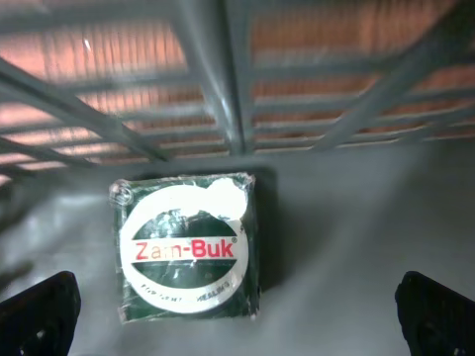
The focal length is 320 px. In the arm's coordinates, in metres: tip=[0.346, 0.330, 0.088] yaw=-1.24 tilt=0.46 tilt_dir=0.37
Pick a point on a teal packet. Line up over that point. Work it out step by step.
Teal packet: at (185, 222)
Where the gripper would land: (233, 257)
Error right in the picture ≈ -0.020 m
Error up in the picture ≈ 0.014 m
Picture right, in the arm's axes = (cos(yaw), sin(yaw)) = (cos(-1.24), sin(-1.24)) = (0.325, -0.946)
Picture up, in the arm's axes = (-sin(yaw), cos(yaw)) = (0.946, 0.325)
Move = error right · picture right + error up · picture up = -0.020 · (0.325, -0.946) + 0.014 · (0.946, 0.325) = (0.007, 0.023) m
Target = tip + move = (0.346, 0.330) + (0.007, 0.023) = (0.353, 0.353) m
Length of the move = √(0.007² + 0.023²) = 0.024 m
Lined up before the move (within 0.02 m)? 0.024 ≥ 0.02, so no
